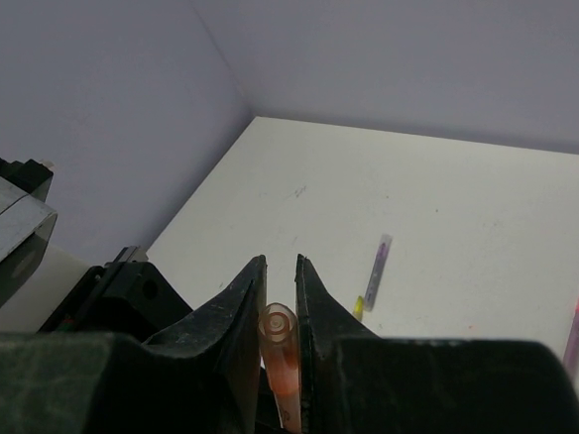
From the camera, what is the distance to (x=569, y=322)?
1.375 feet

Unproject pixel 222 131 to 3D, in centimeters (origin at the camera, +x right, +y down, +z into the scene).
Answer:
(-15.3, -19.7, 89.8)

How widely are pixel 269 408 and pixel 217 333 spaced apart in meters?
0.100

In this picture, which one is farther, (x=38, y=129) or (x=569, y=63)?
(x=38, y=129)

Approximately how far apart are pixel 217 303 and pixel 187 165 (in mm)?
784

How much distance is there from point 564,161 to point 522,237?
13.9cm

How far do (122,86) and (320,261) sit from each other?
470mm

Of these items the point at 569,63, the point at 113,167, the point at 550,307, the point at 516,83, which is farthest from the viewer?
the point at 113,167

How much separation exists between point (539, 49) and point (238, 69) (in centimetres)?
56.5

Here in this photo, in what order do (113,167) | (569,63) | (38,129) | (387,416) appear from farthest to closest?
(113,167) > (38,129) > (569,63) > (387,416)

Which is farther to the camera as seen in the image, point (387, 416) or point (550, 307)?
point (550, 307)

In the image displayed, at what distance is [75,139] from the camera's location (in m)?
0.658

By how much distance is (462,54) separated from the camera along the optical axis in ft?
1.734

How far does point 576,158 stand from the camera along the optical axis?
0.530m

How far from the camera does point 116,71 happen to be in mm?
686

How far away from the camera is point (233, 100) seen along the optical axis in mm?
903

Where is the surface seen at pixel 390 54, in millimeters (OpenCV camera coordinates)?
(154, -249, 593)

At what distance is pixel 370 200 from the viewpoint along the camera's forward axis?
2.061ft

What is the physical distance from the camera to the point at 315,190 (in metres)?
0.689

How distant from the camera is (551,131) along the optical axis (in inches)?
21.52

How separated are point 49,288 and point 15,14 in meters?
0.609

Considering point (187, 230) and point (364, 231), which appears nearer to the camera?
point (364, 231)

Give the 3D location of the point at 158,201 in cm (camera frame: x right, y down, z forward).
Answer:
(-27.0, -3.2, 80.7)
